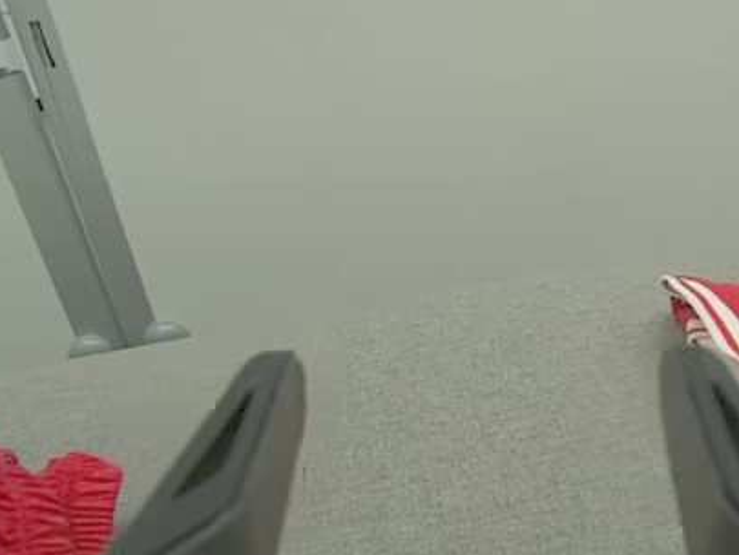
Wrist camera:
Prompt: i need the depth for the point at (604,66)
Use millimetres. A rough figure will do. Number only.
Response: 712

Prompt: Q: distance between the point at (294,103) and the point at (513,110) in millimetres? A rough figure will do. Number only.
Response: 176

Prompt: In this picture, how far from the camera is the point at (187,6) in millimetres? A rough figure will do. Number only.
Response: 697

Prompt: For this image, determine the depth of the point at (294,103). Use millimetres. A rough figure will do. Number only.
Response: 726

Prompt: What's the distance between the point at (604,66) and the point at (415,179) in millimetres? A rough figure will do. Number only.
Response: 178

Prompt: What is the depth value of the point at (415,179) in millimetres? A rough figure will do. Number only.
Response: 752

